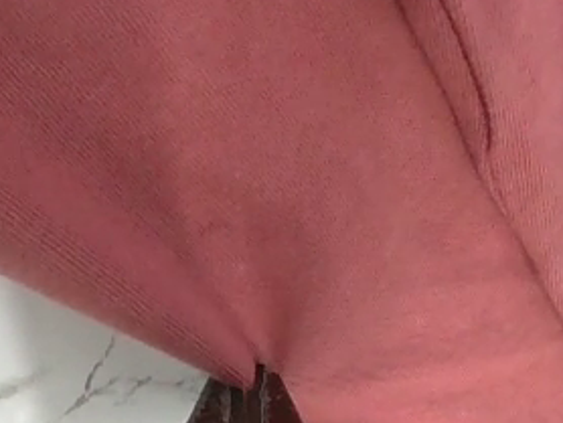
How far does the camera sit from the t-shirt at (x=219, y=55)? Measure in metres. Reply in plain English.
Relative to the camera, the t-shirt at (x=219, y=55) sits at a depth of 0.119 m.
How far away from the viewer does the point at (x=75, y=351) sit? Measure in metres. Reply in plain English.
From where the picture was taken, the point at (x=75, y=351) is about 0.133 m away.
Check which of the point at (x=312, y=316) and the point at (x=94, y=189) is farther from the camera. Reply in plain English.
Comparing the point at (x=312, y=316) with the point at (x=94, y=189), the object at greater depth is the point at (x=312, y=316).
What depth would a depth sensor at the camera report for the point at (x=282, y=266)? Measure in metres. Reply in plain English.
From the lens, the point at (x=282, y=266) is about 0.137 m away.
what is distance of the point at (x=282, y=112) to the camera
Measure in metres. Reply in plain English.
The estimated depth of the point at (x=282, y=112) from the camera is 0.127 m.
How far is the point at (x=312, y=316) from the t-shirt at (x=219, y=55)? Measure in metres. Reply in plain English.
From the point at (x=312, y=316) to the t-shirt at (x=219, y=55) it is 0.051 m.
